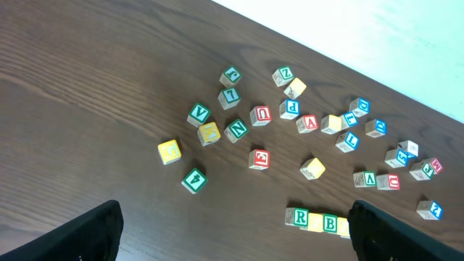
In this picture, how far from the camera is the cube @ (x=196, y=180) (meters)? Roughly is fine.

0.38 m from the camera.

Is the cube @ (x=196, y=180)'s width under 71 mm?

yep

